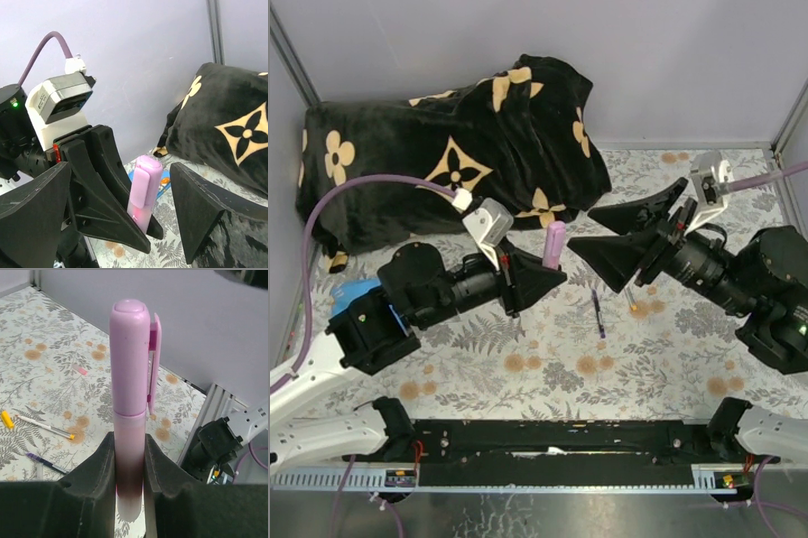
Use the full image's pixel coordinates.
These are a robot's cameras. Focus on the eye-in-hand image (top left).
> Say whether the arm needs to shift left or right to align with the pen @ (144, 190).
Right
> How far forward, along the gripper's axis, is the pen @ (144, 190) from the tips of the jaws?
About 0.4 inches
